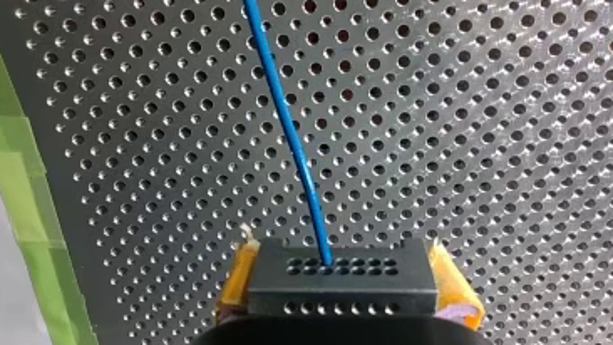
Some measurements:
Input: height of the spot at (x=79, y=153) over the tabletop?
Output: About 0.0 centimeters.
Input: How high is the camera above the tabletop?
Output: About 34.5 centimeters.
